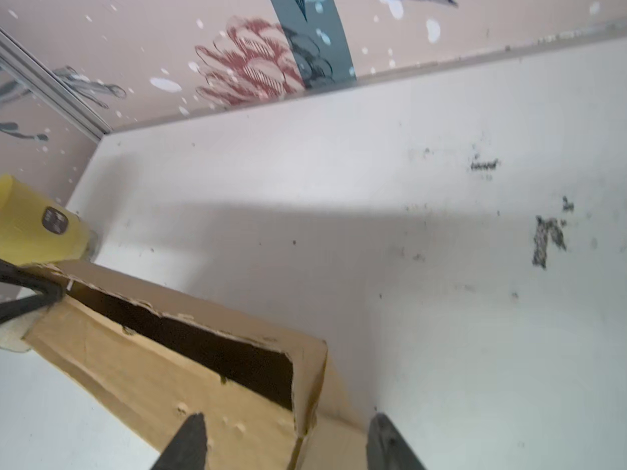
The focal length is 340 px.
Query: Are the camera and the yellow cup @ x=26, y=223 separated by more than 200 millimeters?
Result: yes
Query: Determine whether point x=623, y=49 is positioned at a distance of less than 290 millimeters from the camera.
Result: no
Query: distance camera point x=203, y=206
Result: roughly 508 millimeters
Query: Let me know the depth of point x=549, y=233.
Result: roughly 315 millimeters
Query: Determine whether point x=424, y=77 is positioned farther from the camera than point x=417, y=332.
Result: yes
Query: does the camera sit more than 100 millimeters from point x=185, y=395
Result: yes
